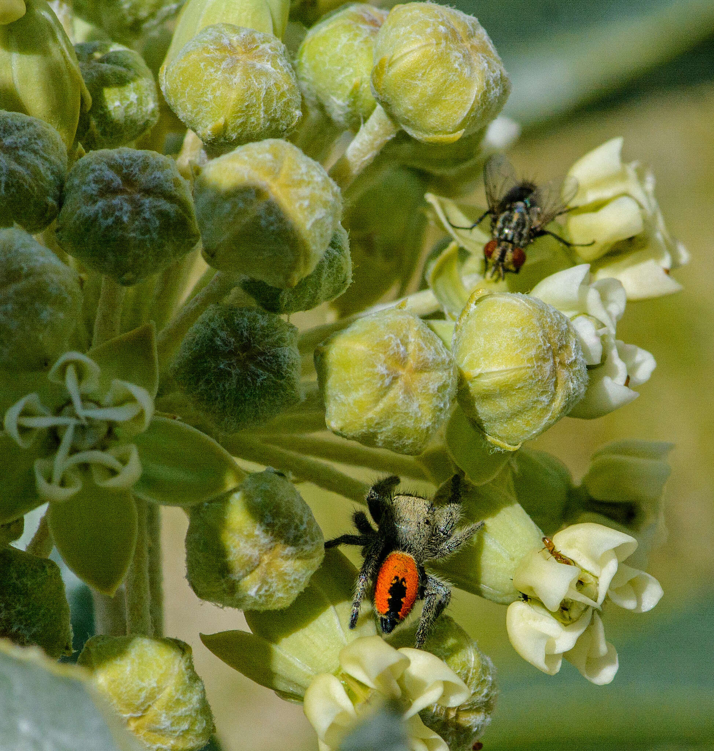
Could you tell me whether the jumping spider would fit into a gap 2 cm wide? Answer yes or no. yes
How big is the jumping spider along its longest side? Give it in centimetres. 1.2
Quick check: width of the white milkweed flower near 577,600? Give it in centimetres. 1.1
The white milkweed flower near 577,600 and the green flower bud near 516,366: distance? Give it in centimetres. 1.7
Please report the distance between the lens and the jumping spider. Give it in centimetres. 9.5
